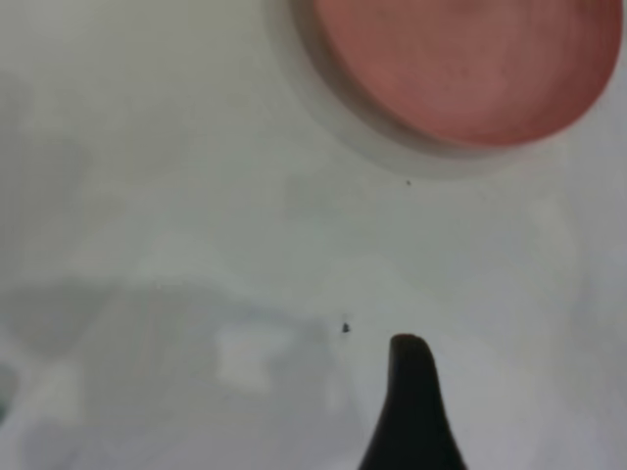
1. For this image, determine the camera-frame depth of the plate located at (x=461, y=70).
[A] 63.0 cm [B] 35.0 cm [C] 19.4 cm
[B]
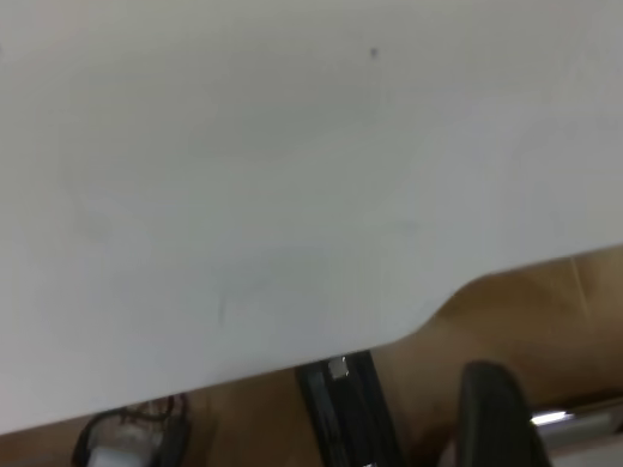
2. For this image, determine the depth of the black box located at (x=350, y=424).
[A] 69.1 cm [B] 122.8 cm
[B]
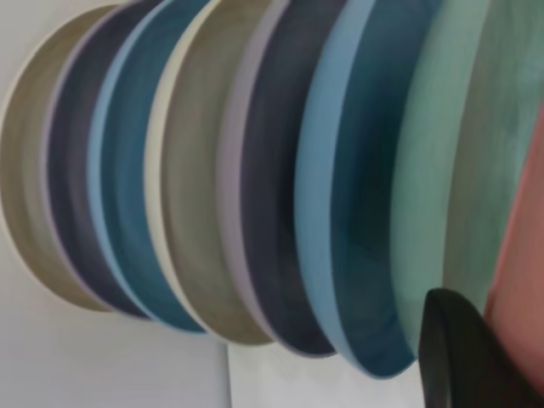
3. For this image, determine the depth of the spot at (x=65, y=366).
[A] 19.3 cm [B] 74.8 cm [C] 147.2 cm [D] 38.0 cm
[D]
